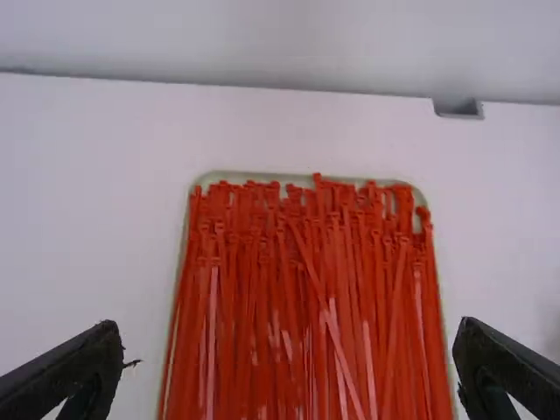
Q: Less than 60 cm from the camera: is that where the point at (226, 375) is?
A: yes
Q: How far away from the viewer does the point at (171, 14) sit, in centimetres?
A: Close to 37.3 cm.
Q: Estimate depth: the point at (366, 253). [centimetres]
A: I'd say 34.5 cm.
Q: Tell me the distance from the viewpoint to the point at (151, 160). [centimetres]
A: Around 38.8 cm.
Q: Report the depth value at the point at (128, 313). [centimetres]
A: Estimated at 32.2 cm.
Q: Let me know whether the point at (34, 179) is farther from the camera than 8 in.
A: yes
